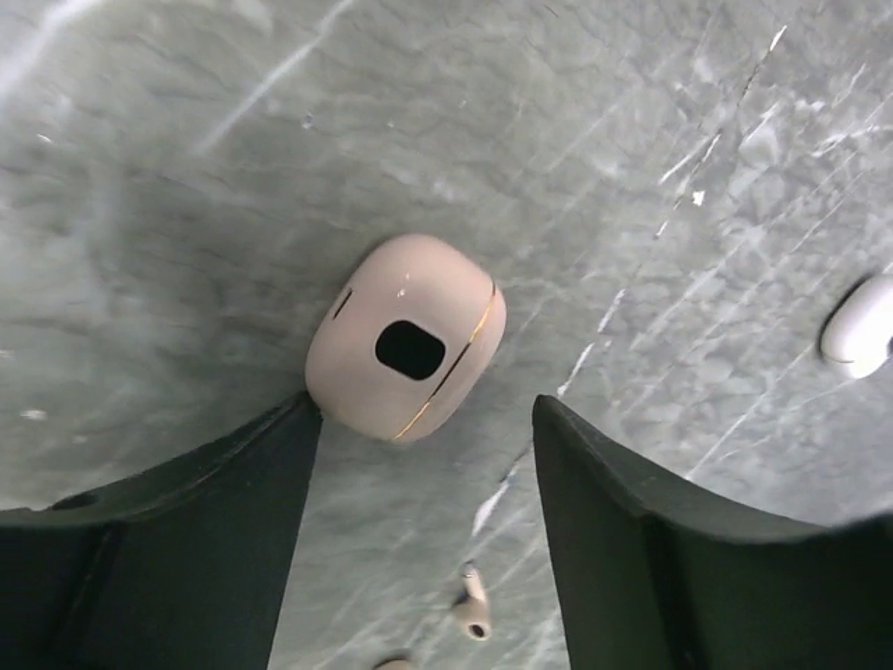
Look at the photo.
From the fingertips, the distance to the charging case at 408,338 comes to 26 mm.
